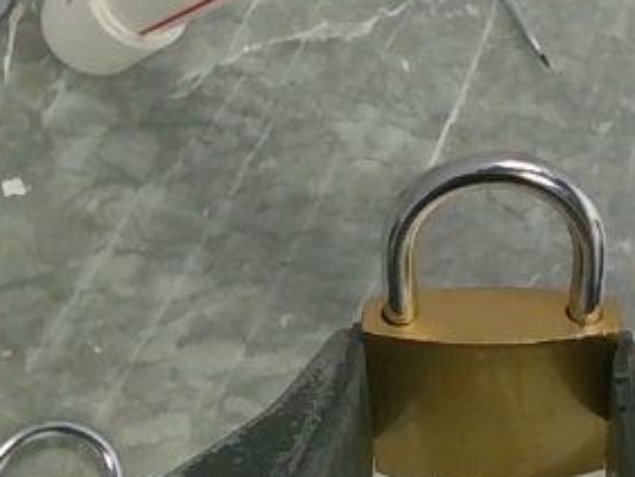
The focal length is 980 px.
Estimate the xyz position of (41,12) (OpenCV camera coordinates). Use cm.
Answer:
(-8.8, -7.4, 34.9)

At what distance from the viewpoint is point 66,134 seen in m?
0.363

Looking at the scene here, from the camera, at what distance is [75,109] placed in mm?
366

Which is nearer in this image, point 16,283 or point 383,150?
point 16,283

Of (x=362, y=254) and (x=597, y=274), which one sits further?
(x=362, y=254)

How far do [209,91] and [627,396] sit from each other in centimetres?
30.3

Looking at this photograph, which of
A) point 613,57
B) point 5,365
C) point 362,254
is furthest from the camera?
point 613,57

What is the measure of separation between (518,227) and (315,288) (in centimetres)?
12.1

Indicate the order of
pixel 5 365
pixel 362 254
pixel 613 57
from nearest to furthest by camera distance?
pixel 5 365
pixel 362 254
pixel 613 57

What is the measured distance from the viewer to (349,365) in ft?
0.426

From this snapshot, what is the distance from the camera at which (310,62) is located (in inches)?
16.53

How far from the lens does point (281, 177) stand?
0.407 meters

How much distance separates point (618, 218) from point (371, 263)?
17.0 cm

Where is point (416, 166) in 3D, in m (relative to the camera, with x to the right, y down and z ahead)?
(0.046, -0.033, 0.445)

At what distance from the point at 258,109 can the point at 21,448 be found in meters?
0.151

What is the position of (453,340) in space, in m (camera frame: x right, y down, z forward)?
(0.018, 0.014, 0.132)

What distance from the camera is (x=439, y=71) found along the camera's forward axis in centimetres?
45.8

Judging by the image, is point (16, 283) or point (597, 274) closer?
point (597, 274)

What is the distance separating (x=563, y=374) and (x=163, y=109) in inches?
10.78

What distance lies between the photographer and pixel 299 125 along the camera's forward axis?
0.414 m

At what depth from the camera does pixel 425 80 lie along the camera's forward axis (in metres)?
0.453

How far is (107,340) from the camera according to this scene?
0.363 m

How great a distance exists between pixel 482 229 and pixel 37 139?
20.3 cm
